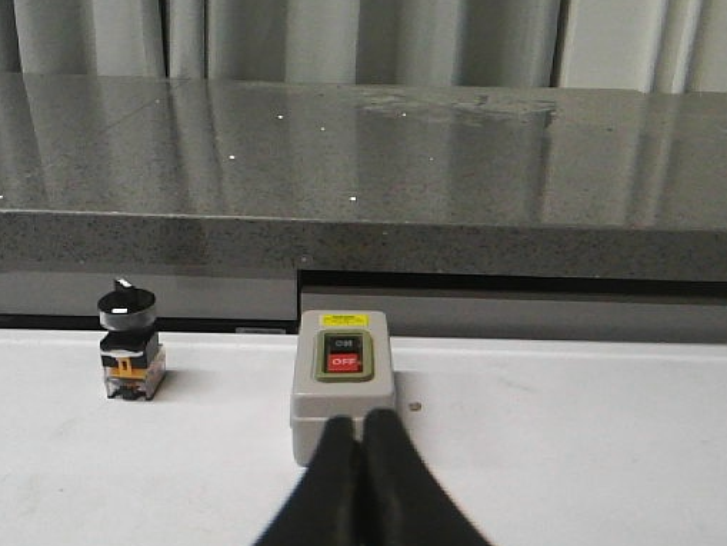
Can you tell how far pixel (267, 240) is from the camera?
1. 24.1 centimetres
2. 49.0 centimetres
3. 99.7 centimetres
2. 49.0 centimetres
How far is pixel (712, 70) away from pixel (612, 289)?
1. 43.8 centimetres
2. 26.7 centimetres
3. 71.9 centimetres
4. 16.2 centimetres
3. 71.9 centimetres
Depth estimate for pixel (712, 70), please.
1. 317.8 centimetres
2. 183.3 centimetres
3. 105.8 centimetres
3. 105.8 centimetres
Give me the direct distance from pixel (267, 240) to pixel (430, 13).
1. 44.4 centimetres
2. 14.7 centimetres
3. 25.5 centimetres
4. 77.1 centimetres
4. 77.1 centimetres
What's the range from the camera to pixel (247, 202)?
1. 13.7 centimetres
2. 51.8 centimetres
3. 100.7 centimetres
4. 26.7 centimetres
2. 51.8 centimetres
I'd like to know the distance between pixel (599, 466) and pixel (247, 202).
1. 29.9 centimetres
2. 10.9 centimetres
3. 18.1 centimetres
1. 29.9 centimetres
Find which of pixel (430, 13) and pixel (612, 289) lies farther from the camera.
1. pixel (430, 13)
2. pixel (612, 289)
1. pixel (430, 13)
